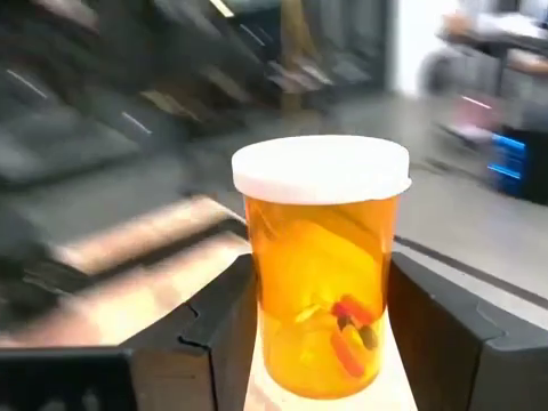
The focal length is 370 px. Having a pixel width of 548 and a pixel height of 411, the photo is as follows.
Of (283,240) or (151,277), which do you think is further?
(151,277)

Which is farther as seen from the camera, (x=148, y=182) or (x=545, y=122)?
(x=148, y=182)

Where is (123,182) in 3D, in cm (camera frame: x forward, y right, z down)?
(342.1, -136.2, -21.3)

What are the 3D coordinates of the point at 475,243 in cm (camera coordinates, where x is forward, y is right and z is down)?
(208.7, 116.8, 22.2)

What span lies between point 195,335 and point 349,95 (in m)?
5.010

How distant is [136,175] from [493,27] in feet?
10.927

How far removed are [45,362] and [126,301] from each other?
628 millimetres

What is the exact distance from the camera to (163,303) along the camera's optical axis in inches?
23.54

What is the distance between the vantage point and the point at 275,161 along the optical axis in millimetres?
90

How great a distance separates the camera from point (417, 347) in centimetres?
7.9

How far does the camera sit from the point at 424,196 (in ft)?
8.659

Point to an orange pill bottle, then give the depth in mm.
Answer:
[323,274], 90 mm

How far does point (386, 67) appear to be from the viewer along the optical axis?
4.887 meters

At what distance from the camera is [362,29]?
4442 millimetres

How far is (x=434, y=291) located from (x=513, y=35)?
3432 millimetres

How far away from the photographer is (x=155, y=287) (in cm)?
63.7

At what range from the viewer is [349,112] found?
4.736 metres

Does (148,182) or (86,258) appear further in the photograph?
(148,182)
